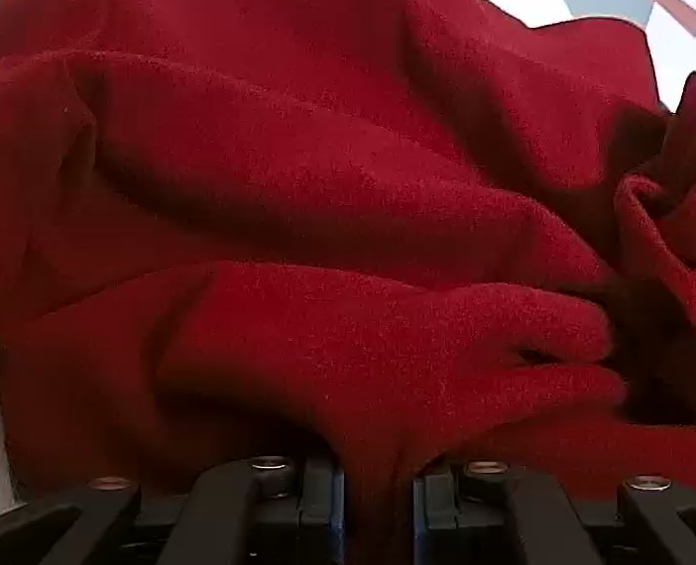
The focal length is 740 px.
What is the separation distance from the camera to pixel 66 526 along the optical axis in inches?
3.34

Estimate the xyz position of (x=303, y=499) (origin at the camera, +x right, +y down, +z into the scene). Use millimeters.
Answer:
(-6, 31, 102)

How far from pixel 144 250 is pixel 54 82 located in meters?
0.045

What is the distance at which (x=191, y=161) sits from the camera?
16.8 centimetres

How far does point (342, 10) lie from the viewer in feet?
0.729

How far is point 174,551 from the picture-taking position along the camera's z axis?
0.251 ft

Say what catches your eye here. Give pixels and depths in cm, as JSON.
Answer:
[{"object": "dark red garment", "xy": [278, 196], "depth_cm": 17.1}]

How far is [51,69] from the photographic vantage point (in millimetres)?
157

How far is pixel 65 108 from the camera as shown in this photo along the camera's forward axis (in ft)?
0.524

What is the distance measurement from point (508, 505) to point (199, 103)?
0.393 ft

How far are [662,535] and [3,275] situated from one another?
0.477 feet

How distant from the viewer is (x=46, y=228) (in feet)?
0.541

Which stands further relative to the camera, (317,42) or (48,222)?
(317,42)

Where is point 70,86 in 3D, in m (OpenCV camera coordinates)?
(-0.065, -0.045, 0.160)

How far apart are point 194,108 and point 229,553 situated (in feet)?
0.390

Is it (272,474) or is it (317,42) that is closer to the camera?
(272,474)

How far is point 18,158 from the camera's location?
157 mm
